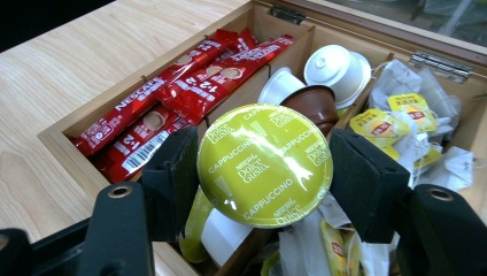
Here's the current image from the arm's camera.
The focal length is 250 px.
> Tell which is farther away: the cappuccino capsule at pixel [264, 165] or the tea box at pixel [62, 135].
the tea box
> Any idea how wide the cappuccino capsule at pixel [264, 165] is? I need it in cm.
4.7 centimetres
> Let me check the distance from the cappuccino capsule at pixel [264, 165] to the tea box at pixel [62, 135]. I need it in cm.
14.6 centimetres
